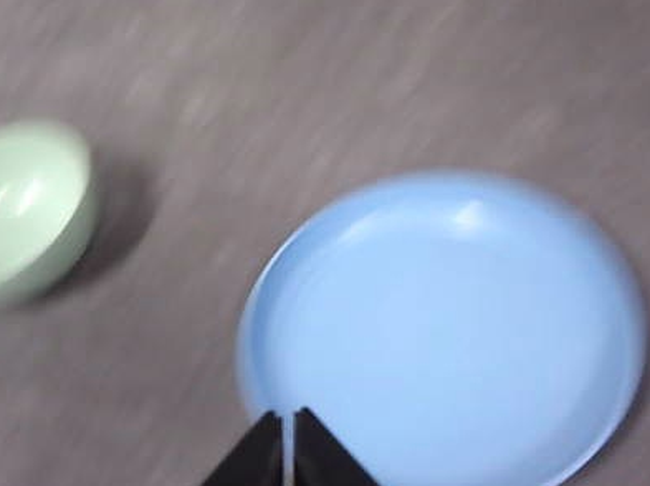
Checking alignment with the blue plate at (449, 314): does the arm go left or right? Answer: For the blue plate at (449, 314), it's right.
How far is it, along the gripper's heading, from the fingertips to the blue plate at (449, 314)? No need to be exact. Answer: 0.27m along the approach axis.
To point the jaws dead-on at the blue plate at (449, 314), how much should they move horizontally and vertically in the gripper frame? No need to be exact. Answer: Move the gripper 0.09m to the right and 0.11m down.
